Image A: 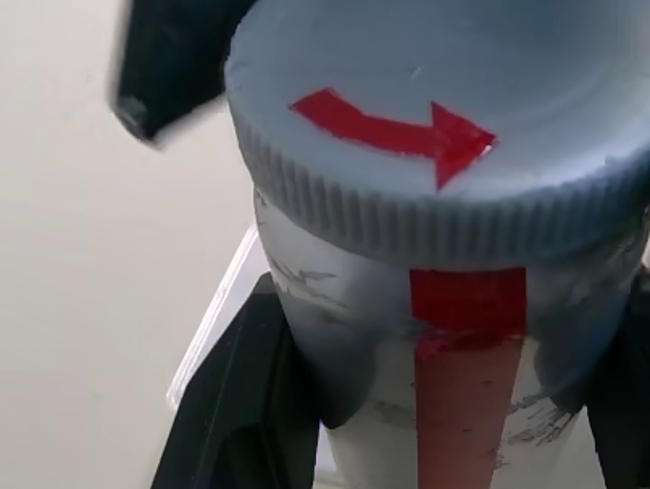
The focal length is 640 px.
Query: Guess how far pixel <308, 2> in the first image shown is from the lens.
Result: 0.079 metres
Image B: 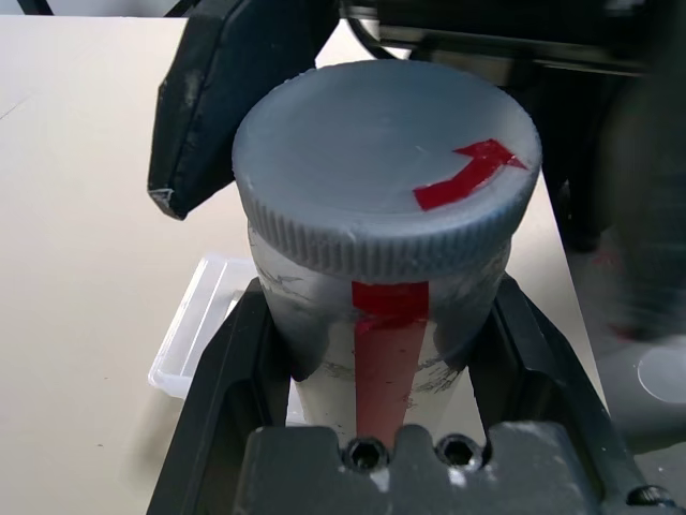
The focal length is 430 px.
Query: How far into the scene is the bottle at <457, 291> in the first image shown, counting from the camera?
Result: 0.067 metres
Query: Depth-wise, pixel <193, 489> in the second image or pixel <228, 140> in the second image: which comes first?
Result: pixel <193, 489> in the second image
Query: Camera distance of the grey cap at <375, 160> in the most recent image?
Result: 0.071 metres
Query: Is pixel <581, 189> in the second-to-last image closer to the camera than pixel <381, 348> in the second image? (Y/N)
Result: Y
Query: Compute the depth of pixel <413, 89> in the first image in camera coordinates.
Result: 0.067 metres
